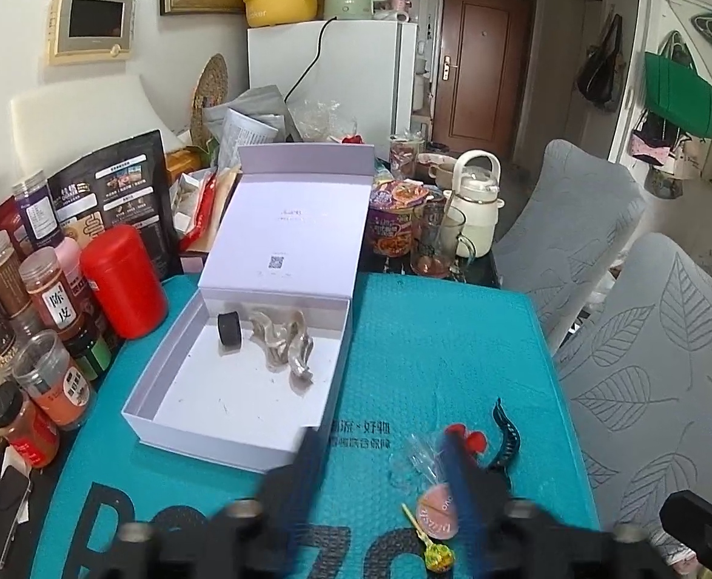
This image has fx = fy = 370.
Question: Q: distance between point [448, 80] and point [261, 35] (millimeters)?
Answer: 3099mm

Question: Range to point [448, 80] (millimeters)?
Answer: 3391mm

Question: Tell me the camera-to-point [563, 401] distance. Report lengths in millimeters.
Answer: 394mm

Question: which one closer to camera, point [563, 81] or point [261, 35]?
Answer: Point [261, 35]

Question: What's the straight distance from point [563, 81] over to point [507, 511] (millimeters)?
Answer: 3467mm

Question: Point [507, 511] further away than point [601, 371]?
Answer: No

